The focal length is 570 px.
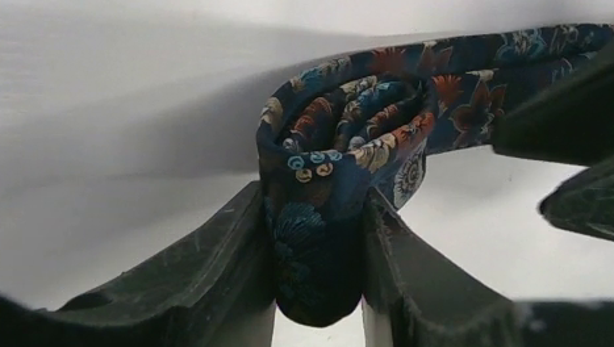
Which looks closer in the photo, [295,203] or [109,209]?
[295,203]

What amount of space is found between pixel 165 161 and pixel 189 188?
0.50 inches

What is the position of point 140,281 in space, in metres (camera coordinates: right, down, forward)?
(-0.024, 0.016, 0.086)

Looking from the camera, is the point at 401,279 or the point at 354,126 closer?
the point at 401,279

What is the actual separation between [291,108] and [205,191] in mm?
41

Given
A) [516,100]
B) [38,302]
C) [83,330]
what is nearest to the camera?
[83,330]

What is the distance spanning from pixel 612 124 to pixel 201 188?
15.5cm

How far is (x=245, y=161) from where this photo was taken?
0.621ft

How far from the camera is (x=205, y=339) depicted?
0.247 ft

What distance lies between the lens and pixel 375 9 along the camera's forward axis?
205 mm

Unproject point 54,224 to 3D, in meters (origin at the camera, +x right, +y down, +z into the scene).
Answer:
(-0.068, 0.013, 0.159)

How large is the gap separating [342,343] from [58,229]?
130mm

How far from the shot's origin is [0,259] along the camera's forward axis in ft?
0.501

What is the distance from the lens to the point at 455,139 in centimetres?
22.0

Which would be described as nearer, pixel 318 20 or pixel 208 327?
pixel 208 327

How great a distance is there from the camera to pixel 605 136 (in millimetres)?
215

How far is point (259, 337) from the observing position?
120mm

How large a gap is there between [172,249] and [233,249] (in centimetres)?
1.1

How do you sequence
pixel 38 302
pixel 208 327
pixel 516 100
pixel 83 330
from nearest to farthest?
pixel 83 330, pixel 208 327, pixel 38 302, pixel 516 100

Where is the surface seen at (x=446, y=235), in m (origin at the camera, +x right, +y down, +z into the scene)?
(0.066, 0.029, 0.268)

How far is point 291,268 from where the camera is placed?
0.137m

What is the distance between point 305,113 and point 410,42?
77 millimetres

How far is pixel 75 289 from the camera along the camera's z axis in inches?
6.58
